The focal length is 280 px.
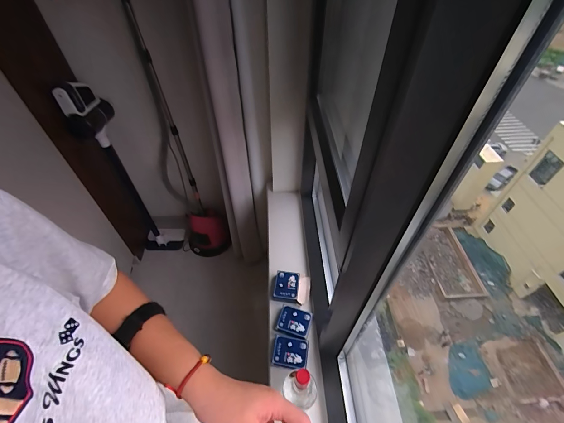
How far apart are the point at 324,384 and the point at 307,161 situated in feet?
2.787

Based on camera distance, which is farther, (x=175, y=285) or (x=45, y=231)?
(x=175, y=285)

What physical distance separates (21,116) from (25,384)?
118.4 centimetres

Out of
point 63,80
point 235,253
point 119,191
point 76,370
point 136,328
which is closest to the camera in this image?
point 76,370

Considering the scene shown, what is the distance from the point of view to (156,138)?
4.411 ft

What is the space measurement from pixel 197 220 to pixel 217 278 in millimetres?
384

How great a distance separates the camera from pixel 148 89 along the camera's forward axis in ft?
3.747

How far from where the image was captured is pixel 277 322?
2.970 feet

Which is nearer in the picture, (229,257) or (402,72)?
(402,72)

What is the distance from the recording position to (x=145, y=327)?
0.354 m

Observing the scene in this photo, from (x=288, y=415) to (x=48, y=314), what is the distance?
0.878 ft

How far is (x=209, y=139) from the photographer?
1.378m

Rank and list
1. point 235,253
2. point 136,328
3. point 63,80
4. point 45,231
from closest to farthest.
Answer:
point 45,231
point 136,328
point 63,80
point 235,253

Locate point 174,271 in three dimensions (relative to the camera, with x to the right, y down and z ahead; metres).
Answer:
(-0.673, 0.377, 1.754)

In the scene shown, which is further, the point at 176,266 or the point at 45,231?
the point at 176,266

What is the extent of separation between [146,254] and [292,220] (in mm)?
972

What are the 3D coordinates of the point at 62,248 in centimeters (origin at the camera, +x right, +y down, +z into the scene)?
(-21.6, 3.7, 27.5)

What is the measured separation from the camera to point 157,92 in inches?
45.02

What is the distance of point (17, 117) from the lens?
987 millimetres

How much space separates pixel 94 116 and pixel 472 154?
1.409 metres

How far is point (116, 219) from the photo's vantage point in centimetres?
165.3

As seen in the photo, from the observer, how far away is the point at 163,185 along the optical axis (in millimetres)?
1580

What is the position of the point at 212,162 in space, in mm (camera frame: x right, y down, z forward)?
(-360, -252, 1452)
